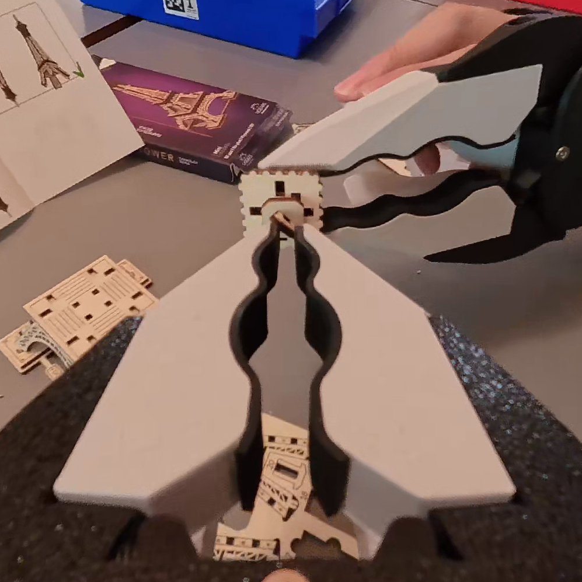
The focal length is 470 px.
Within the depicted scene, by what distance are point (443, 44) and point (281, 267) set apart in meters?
0.126

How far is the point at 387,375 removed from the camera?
0.274ft

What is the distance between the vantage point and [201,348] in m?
0.089

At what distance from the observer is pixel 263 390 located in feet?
0.807

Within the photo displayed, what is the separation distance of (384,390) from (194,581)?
0.137 ft

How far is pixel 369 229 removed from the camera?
0.173 m

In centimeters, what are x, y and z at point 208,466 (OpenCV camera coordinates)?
(-1.2, 2.5, 6.8)

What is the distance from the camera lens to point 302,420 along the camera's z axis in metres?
0.238

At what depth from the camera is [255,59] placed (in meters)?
0.462

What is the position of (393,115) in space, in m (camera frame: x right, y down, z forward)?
(0.034, -0.058, 0.153)

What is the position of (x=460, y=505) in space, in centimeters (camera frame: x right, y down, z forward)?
(2.3, 2.9, 6.5)

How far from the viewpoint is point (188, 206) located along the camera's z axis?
32.7cm

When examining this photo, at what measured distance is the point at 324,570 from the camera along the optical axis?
0.176 feet

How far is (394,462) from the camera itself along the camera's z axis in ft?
0.227
